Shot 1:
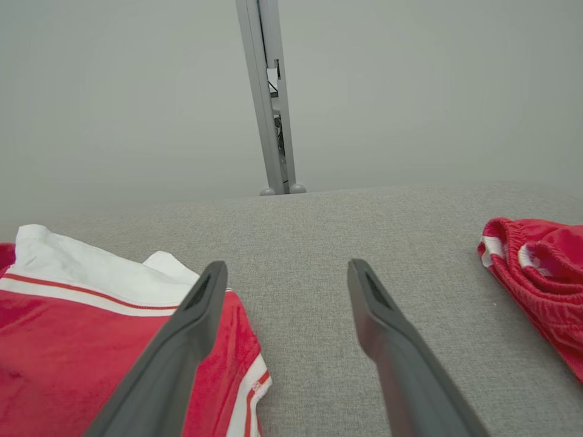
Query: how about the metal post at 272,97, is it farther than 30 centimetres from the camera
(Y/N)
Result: Y
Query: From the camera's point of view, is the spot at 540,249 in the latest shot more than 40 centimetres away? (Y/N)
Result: N
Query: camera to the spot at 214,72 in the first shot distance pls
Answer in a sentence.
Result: The spot at 214,72 in the first shot lies at roughly 60.4 centimetres from the camera.
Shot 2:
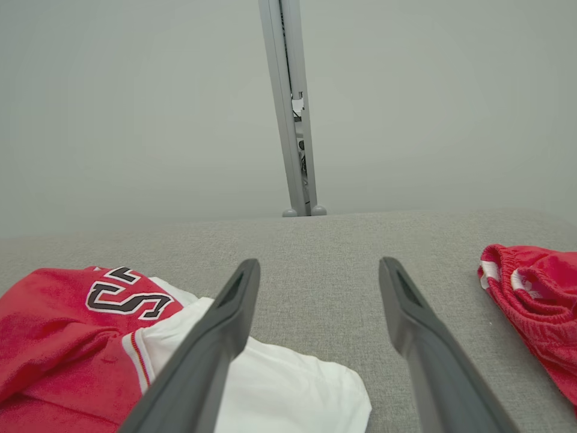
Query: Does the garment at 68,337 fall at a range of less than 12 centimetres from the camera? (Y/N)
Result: N
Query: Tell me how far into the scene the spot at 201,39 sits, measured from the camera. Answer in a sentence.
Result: The distance between the lens and the spot at 201,39 is 60.9 centimetres.
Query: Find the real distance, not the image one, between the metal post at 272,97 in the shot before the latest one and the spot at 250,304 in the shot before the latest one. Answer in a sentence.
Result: distance from the metal post at 272,97 in the shot before the latest one to the spot at 250,304 in the shot before the latest one is roughly 51.1 centimetres
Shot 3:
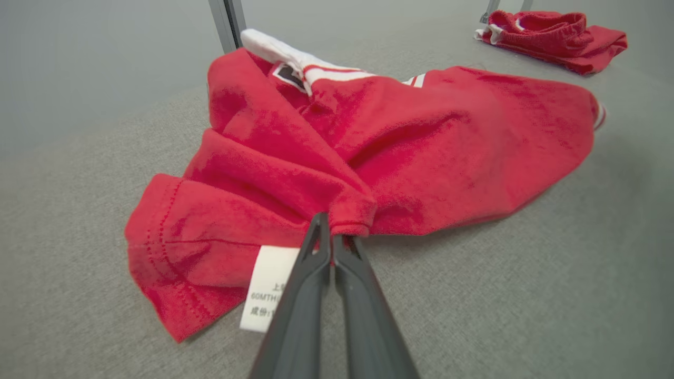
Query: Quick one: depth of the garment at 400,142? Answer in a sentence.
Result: The distance between the lens and the garment at 400,142 is 13.9 centimetres.
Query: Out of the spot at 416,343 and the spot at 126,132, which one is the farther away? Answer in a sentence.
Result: Checking the spot at 416,343 against the spot at 126,132, the farther from the camera turns out to be the spot at 126,132.
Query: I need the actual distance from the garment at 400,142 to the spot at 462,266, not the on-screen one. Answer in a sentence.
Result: The spot at 462,266 lies at a distance from the garment at 400,142 of about 8.1 centimetres.
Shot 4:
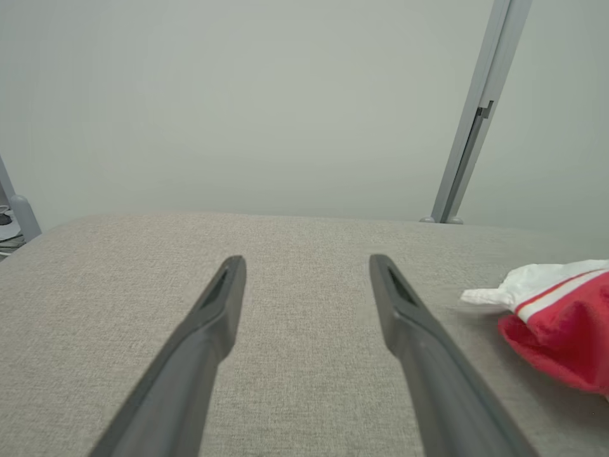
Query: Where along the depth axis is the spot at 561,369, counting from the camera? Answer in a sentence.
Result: Seen from the camera, the spot at 561,369 lies at a depth of 18.0 centimetres.
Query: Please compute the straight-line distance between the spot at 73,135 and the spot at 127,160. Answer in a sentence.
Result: A string stretched from the spot at 73,135 to the spot at 127,160 would measure 11.3 centimetres.
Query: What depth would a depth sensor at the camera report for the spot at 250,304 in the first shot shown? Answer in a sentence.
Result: The camera's distance to the spot at 250,304 in the first shot shown comes out to 24.2 centimetres.
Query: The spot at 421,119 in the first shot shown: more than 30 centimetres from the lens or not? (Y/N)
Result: Y
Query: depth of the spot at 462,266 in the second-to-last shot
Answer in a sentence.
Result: The distance from the camera to the spot at 462,266 in the second-to-last shot is 15.1 centimetres.
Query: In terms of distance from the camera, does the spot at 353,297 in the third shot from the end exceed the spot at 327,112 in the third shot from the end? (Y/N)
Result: N
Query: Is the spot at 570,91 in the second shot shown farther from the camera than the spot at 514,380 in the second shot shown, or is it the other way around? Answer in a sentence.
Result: Of the spot at 570,91 in the second shot shown and the spot at 514,380 in the second shot shown, the more distant from the viewpoint is the spot at 570,91 in the second shot shown.
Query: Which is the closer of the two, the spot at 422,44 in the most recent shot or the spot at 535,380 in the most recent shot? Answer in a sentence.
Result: Between the spot at 422,44 in the most recent shot and the spot at 535,380 in the most recent shot, the lens is nearest to the spot at 535,380 in the most recent shot.
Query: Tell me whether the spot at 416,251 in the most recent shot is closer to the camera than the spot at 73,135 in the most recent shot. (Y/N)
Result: Y
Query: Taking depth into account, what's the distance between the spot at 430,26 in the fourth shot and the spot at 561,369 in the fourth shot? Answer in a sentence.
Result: In the real scene, the spot at 430,26 in the fourth shot and the spot at 561,369 in the fourth shot are separated by 58.8 centimetres, point to point.
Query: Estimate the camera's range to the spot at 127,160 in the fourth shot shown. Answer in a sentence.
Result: The spot at 127,160 in the fourth shot shown lies at roughly 68.2 centimetres from the camera.
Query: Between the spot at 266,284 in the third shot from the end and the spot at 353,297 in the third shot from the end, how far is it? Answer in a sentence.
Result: Measured point to point, the spot at 353,297 in the third shot from the end and the spot at 266,284 in the third shot from the end are 9.1 centimetres apart.
